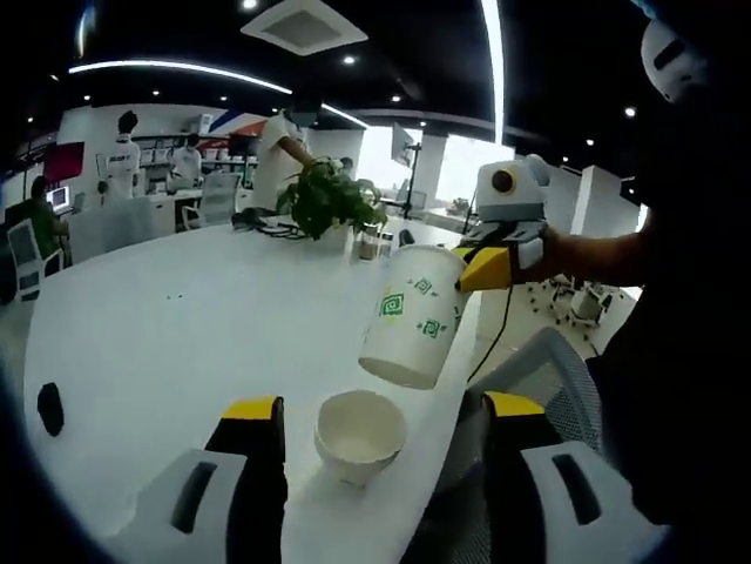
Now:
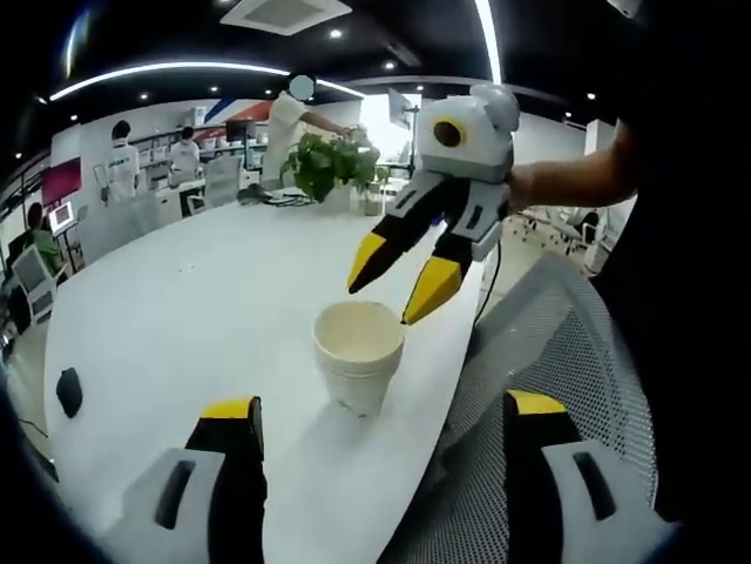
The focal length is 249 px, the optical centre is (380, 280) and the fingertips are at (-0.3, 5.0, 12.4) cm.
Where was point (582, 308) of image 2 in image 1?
[574, 392]
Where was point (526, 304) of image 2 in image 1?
[519, 377]
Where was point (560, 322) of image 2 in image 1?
[550, 399]
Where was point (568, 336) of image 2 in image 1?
[558, 415]
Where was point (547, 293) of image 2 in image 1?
[542, 370]
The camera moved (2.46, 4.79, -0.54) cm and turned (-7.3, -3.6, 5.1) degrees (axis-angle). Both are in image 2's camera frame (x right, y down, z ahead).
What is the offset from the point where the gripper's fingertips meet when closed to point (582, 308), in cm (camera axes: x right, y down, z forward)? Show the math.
In image 1: (574, 392)
Lens distortion: too large to triangulate
Estimated depth ≈ 19.0 cm
Right of the camera ≈ 20.6 cm
Down from the camera ≈ 2.8 cm
Offset = (right, down, depth) - fingertips = (20.6, 2.8, 19.0) - (-0.3, 5.0, 12.4) = (20.9, -2.2, 6.6) cm
Between the fingers? no
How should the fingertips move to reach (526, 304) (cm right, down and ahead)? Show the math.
In image 1: (519, 377)
Lens distortion: too large to triangulate
Estimated depth ≈ 30.0 cm
Right of the camera ≈ 20.1 cm
Down from the camera ≈ 3.3 cm
Offset = (right, down, depth) - fingertips = (20.1, 3.3, 30.0) - (-0.3, 5.0, 12.4) = (20.4, -1.7, 17.6) cm
Between the fingers? no
